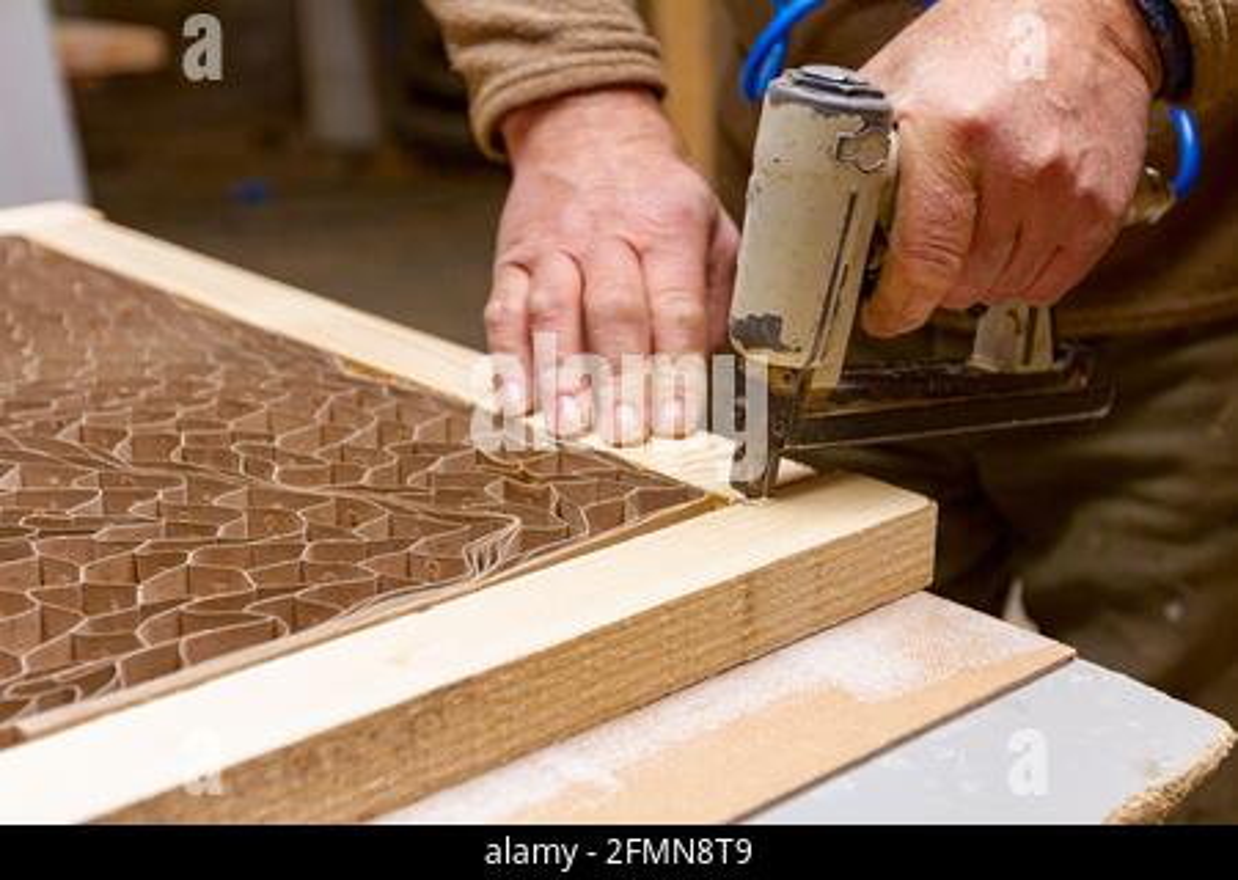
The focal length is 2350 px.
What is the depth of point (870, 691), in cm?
104.9
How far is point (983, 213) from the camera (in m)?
1.156
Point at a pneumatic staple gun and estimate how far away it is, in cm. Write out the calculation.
Pixel: (834, 276)
Edge pixels: (757, 138), (972, 430)
Apparent size = sqrt((972 - 757)**2 + (430 - 138)**2) = 363 px
Physical size ~ 17.0 cm
Distance = focal length * physical size / apparent size = 2350 * 17.0 / 363 = 110.1 cm
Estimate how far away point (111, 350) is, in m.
1.373
